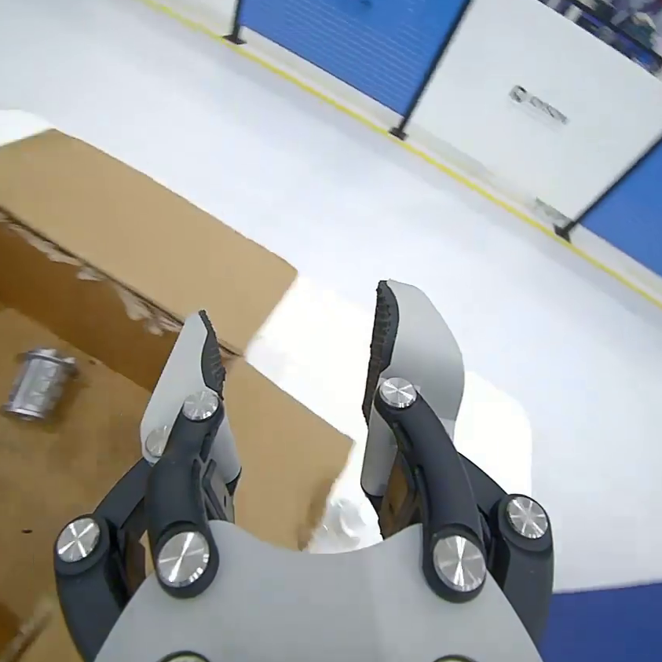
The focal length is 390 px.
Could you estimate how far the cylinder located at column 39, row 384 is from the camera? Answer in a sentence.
The cylinder located at column 39, row 384 has a depth from the camera of 35.3 centimetres.
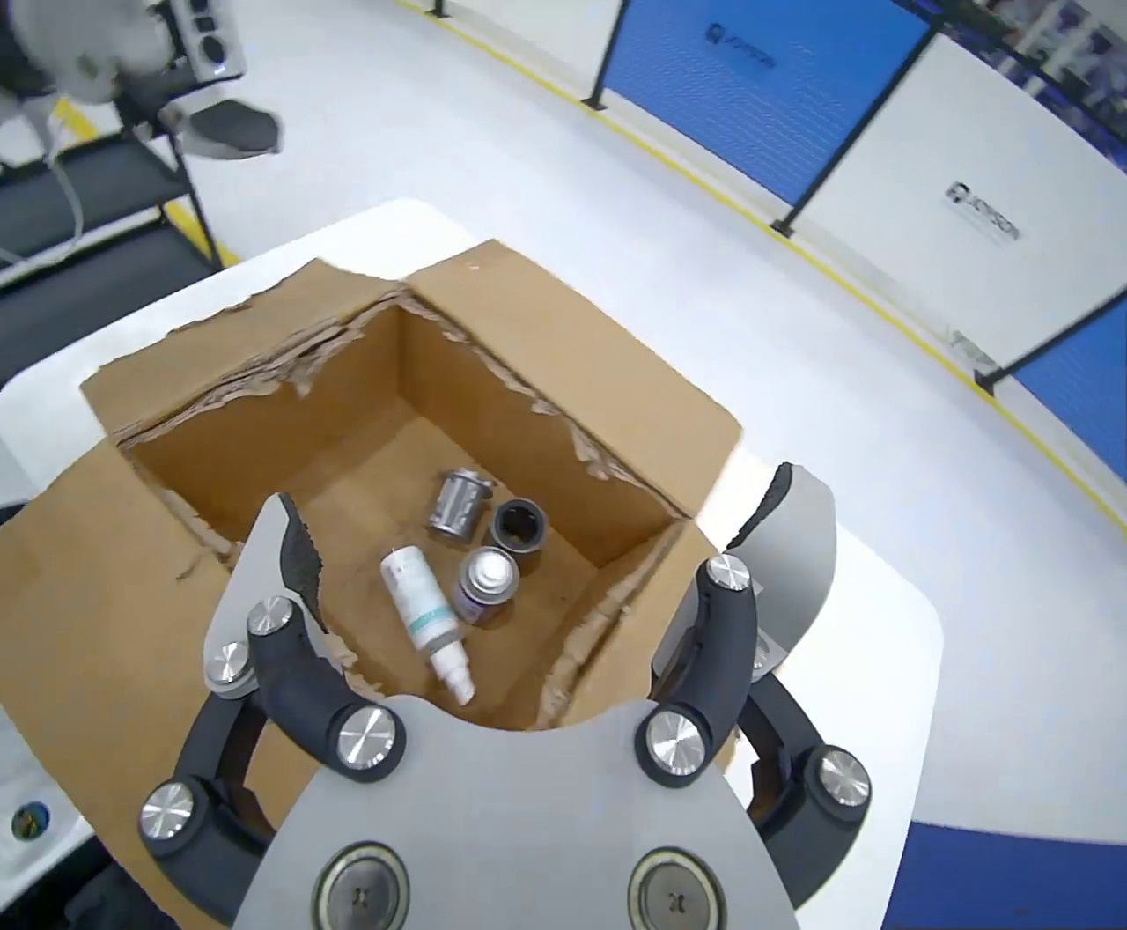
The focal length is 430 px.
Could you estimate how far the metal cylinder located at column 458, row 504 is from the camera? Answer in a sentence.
The metal cylinder located at column 458, row 504 has a depth from the camera of 39.5 centimetres.
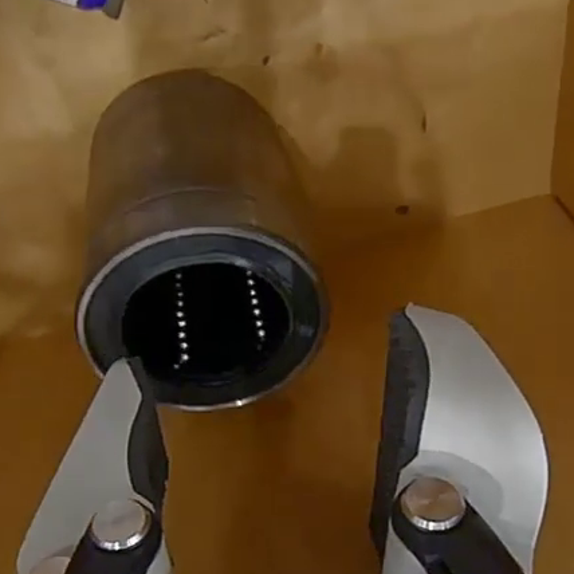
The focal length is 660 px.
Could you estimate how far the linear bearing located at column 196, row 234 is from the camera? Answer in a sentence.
The linear bearing located at column 196, row 234 has a depth from the camera of 12.7 centimetres.
